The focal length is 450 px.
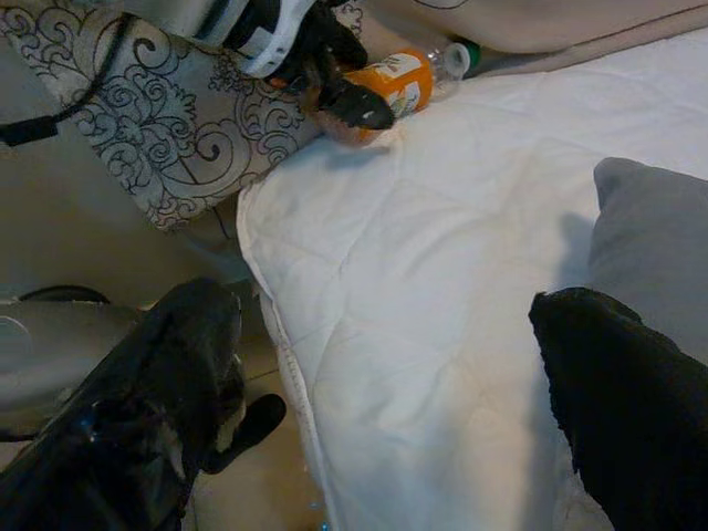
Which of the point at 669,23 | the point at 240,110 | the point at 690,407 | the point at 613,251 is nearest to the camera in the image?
the point at 690,407

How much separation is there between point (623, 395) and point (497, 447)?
19.8 centimetres

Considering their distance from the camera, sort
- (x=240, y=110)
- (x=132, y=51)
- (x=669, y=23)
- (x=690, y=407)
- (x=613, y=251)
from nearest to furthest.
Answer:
(x=690, y=407)
(x=613, y=251)
(x=132, y=51)
(x=240, y=110)
(x=669, y=23)

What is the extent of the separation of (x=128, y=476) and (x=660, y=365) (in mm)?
76

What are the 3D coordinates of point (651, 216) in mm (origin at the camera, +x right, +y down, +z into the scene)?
(146, -24, 218)

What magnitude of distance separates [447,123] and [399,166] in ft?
0.200

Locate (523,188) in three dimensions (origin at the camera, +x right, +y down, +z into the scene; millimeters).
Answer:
(129, -56, 333)

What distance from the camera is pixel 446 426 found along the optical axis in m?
0.259

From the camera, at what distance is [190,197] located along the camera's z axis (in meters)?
0.357

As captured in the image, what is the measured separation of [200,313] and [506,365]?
0.225m

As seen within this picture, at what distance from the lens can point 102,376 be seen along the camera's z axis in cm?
6.5

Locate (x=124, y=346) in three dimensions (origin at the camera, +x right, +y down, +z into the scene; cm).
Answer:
(-3.5, 1.3, 7.1)

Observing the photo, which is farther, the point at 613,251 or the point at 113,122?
the point at 113,122

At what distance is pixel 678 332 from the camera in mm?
176

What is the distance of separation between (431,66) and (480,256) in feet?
0.638

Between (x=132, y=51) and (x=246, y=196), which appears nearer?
(x=132, y=51)

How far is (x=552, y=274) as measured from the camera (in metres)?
0.295

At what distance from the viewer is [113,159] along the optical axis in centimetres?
32.8

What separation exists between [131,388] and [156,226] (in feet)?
1.093

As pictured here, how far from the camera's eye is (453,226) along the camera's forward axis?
0.322 m

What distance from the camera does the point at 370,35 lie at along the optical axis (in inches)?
14.66

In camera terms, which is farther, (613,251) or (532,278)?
(532,278)

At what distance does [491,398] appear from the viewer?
26.0cm
